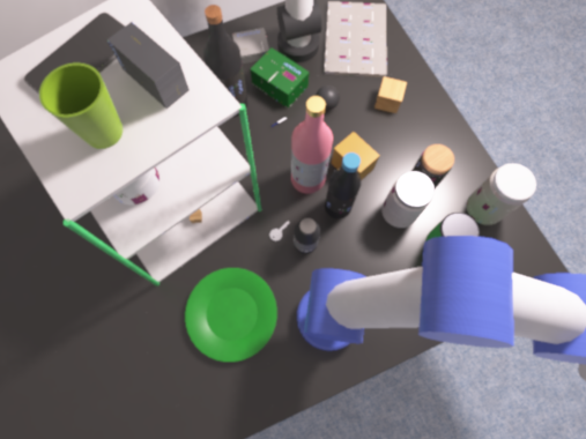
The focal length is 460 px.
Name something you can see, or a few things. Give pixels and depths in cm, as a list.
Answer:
- cup (76, 96): 54.7 cm
- block (358, 148): 96.5 cm
- bottle (311, 149): 82.2 cm
- jar (501, 194): 86.4 cm

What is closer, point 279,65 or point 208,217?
point 208,217

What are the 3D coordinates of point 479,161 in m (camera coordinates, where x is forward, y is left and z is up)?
(1.040, -0.420, 0.133)

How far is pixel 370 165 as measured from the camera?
0.970 m

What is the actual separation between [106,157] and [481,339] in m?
0.485

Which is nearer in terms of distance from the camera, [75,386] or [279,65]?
[75,386]

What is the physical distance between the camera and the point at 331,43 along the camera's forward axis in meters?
1.123

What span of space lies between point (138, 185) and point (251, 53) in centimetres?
53.4

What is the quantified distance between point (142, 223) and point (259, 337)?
0.323m

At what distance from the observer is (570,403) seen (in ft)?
5.171

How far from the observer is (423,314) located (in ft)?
1.645

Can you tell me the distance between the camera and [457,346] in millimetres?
1628

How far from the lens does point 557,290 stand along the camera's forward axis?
0.572 metres

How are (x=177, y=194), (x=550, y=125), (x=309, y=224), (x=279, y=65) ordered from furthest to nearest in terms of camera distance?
(x=550, y=125), (x=279, y=65), (x=309, y=224), (x=177, y=194)

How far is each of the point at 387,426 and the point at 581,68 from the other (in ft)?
5.573

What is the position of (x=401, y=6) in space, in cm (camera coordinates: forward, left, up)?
(209.9, -50.6, 99.4)

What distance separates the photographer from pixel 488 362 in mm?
1613

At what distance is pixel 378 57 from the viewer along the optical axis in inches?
43.73
